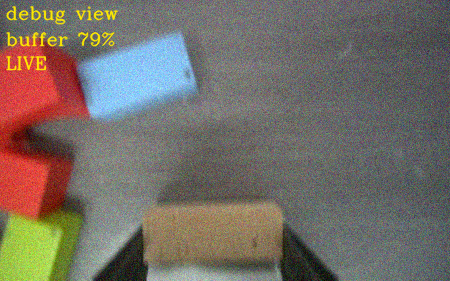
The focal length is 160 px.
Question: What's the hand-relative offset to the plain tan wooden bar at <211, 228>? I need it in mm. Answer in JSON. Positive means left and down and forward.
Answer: {"left_mm": 2, "down_mm": -13, "forward_mm": -8}

